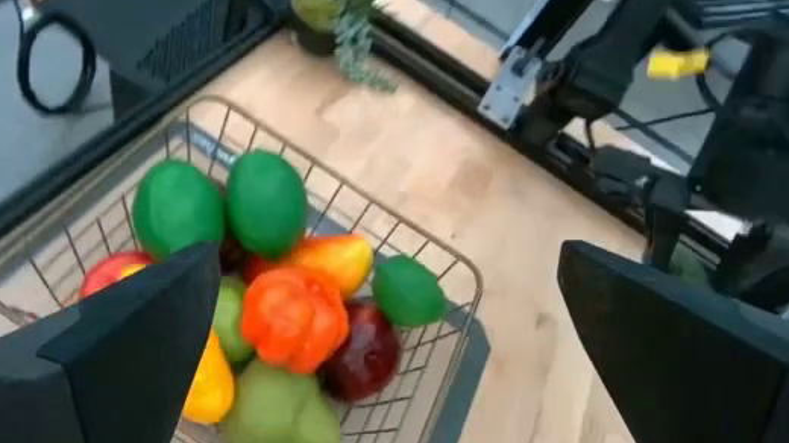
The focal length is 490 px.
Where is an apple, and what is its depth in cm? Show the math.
Location: (358, 370)
Edges: (345, 400), (382, 312)
Size in pixels = sqrt((382 - 345)^2 + (400 - 312)^2) = 95 px
Physical size: about 7.4 cm
Depth = focal length * physical size / size in pixels = 490 * 7.4 / 95 = 38.2 cm
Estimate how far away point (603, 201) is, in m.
0.663
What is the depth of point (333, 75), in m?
0.649
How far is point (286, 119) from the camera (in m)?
0.583
